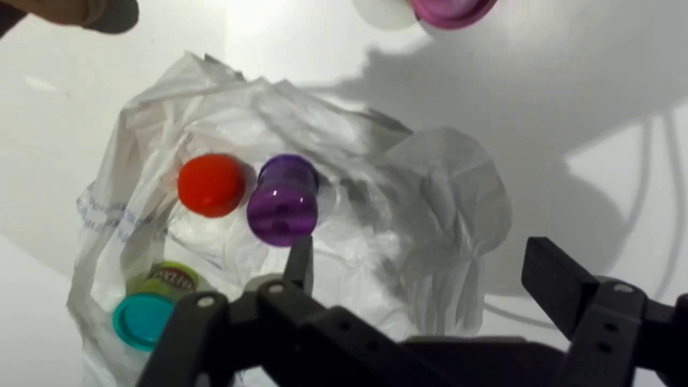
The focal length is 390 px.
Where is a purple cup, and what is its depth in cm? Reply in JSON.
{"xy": [282, 203], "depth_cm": 24.6}
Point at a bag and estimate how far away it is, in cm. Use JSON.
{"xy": [414, 213], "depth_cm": 28.7}
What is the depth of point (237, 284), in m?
0.324
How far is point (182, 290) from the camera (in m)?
0.293
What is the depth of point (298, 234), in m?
0.256
